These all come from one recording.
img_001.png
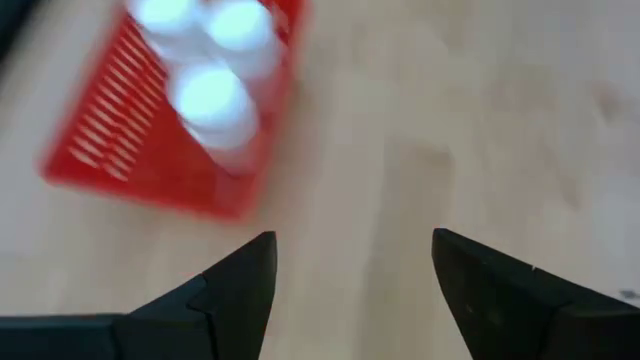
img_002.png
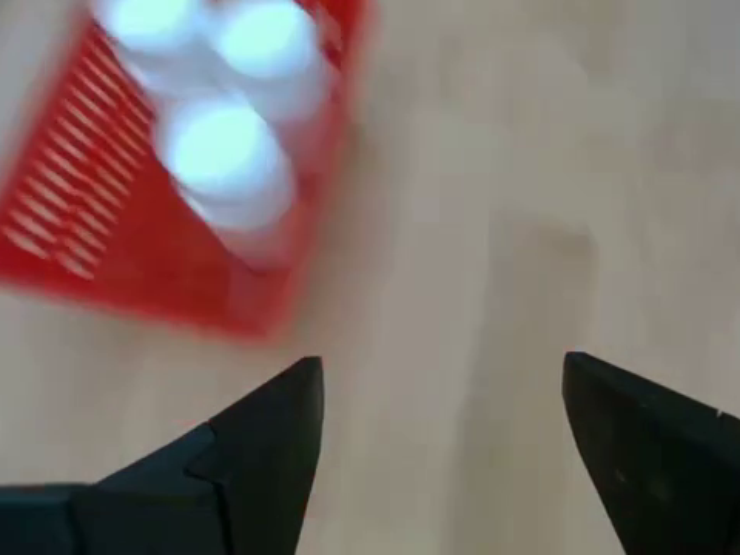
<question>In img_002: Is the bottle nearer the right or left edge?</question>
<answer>left</answer>
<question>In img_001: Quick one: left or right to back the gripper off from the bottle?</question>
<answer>right</answer>
